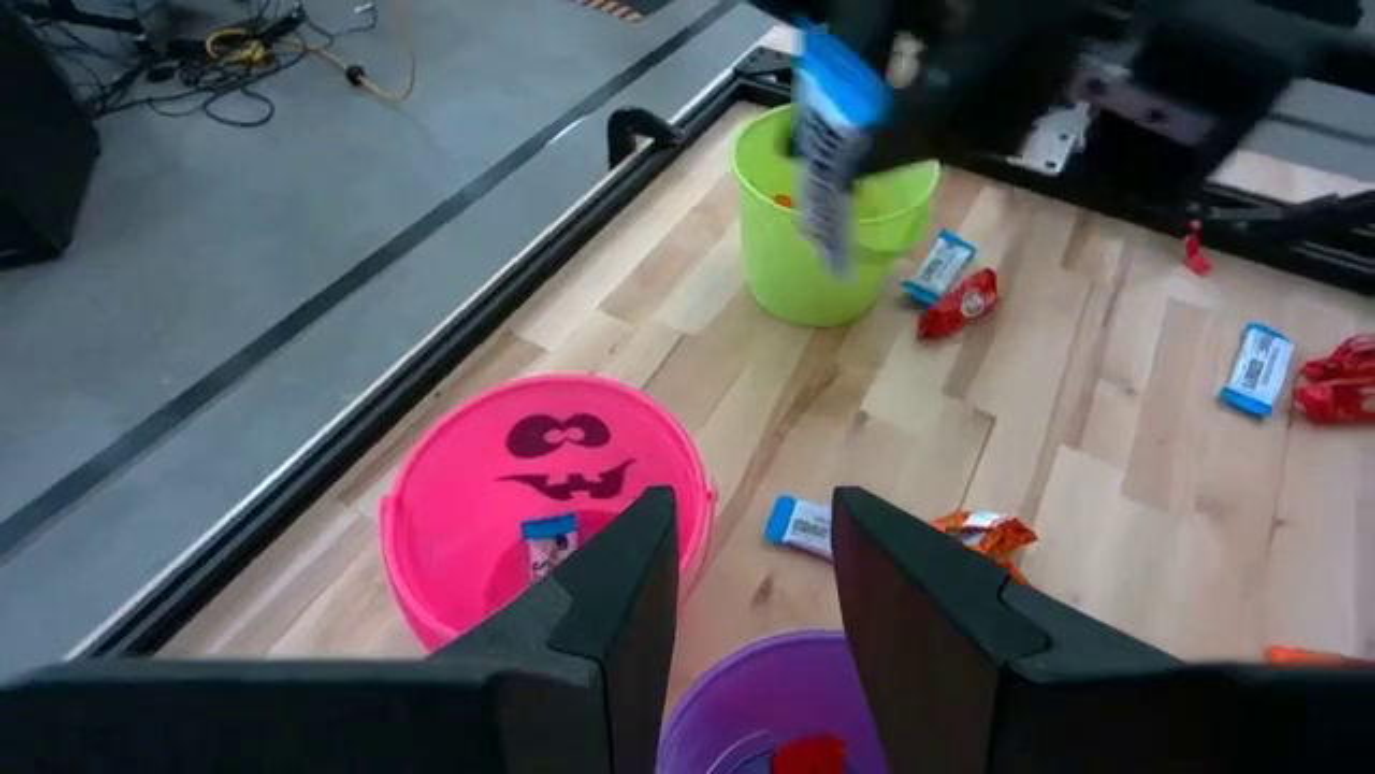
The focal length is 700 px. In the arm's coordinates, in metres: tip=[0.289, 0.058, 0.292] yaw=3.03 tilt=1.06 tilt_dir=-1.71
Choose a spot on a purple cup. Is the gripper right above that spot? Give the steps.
Purple cup: at (780, 695)
Going straight down, the gripper lands: below the picture
Offset right in the picture ≈ 0.036 m
Offset up in the picture ≈ 0.041 m
Picture right, in the arm's axes = (cos(yaw), sin(yaw)) = (cos(3.03), sin(3.03)) = (-0.994, 0.111)
Picture up, in the arm's axes = (-sin(yaw), cos(yaw)) = (-0.111, -0.994)
Move = offset right · picture right + offset up · picture up = 0.036 · (-0.994, 0.111) + 0.041 · (-0.111, -0.994) = (-0.040, -0.037) m
Target = tip + move = (0.289, 0.058) + (-0.040, -0.037) = (0.249, 0.021) m
Length of the move = √((-0.040)² + (-0.037)²) = 0.054 m
Lined up (within 0.02 m)? 0.054 ≥ 0.02, so no
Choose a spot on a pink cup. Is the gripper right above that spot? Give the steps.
Pink cup: at (555, 443)
Going straight down, the gripper lands: below the picture
Offset right in the picture ≈ -0.081 m
Offset up in the picture ≈ 0.179 m
Picture right, in the arm's axes = (cos(yaw), sin(yaw)) = (cos(3.03), sin(3.03)) = (-0.994, 0.111)
Picture up, in the arm's axes = (-sin(yaw), cos(yaw)) = (-0.111, -0.994)
Move = offset right · picture right + offset up · picture up = -0.081 · (-0.994, 0.111) + 0.179 · (-0.111, -0.994) = (0.061, -0.187) m
Target = tip + move = (0.289, 0.058) + (0.061, -0.187) = (0.350, -0.129) m
Length of the move = √(0.061² + (-0.187)²) = 0.197 m
Lined up (within 0.02 m)? 0.197 ≥ 0.02, so no
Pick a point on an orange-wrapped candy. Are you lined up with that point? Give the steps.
Orange-wrapped candy: at (991, 529)
Going straight down, the gripper lands: below the picture
Offset right in the picture ≈ 0.172 m
Offset up in the picture ≈ 0.145 m
Picture right, in the arm's axes = (cos(yaw), sin(yaw)) = (cos(3.03), sin(3.03)) = (-0.994, 0.111)
Picture up, in the arm's axes = (-sin(yaw), cos(yaw)) = (-0.111, -0.994)
Move = offset right · picture right + offset up · picture up = 0.172 · (-0.994, 0.111) + 0.145 · (-0.111, -0.994) = (-0.187, -0.125) m
Target = tip + move = (0.289, 0.058) + (-0.187, -0.125) = (0.102, -0.067) m
Length of the move = √((-0.187)² + (-0.125)²) = 0.225 m
Lined up (within 0.02 m)? 0.225 ≥ 0.02, so no
